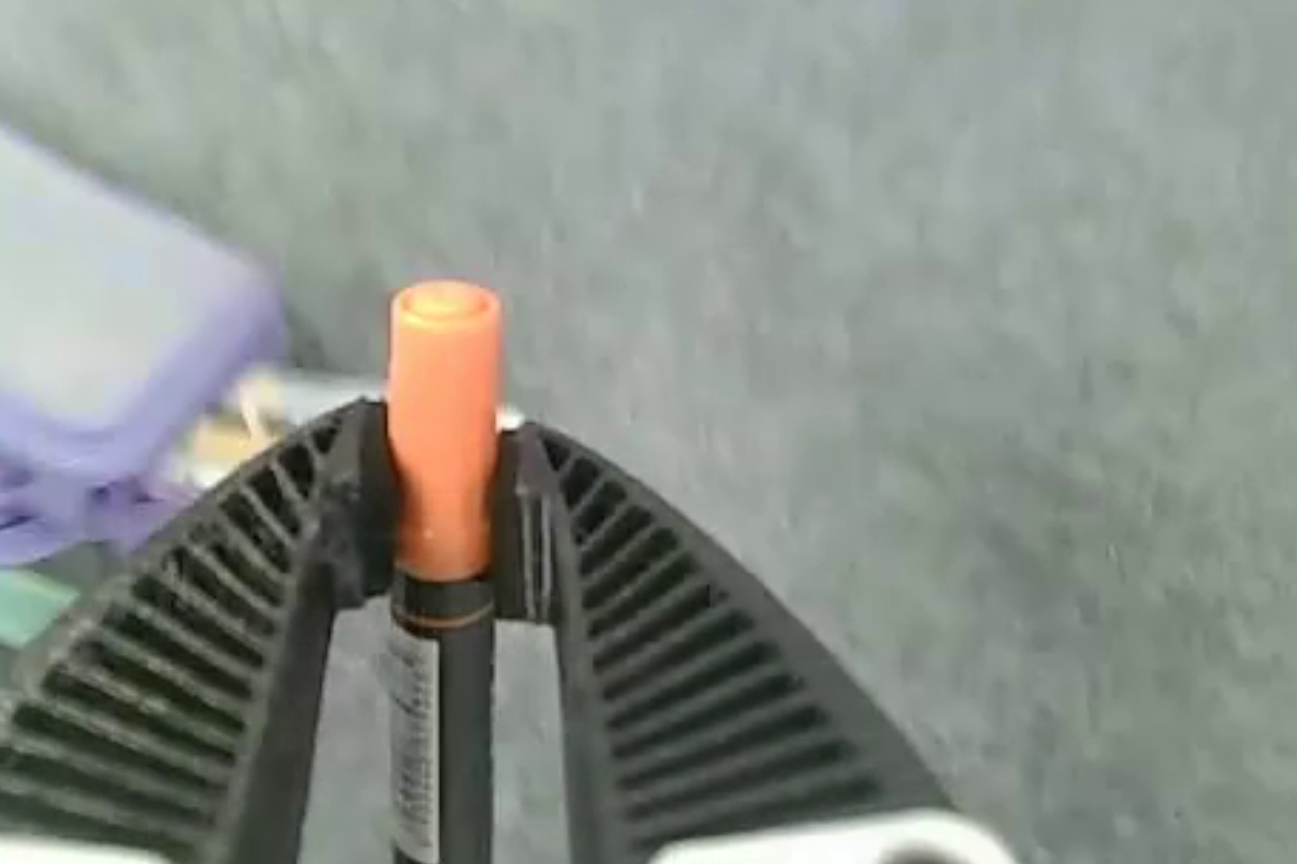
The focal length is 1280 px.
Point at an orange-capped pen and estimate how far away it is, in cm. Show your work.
Location: (443, 372)
Edges: (443, 280), (443, 580)
Span in pixels = 580 - 280 = 300 px
Actual span ≈ 3.0 cm
Distance from the camera = focal length * actual span / span in pixels = 1280 * 3.0 / 300 = 12.8 cm
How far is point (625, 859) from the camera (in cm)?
8.1
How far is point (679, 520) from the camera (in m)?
0.113
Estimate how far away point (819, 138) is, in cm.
40.9
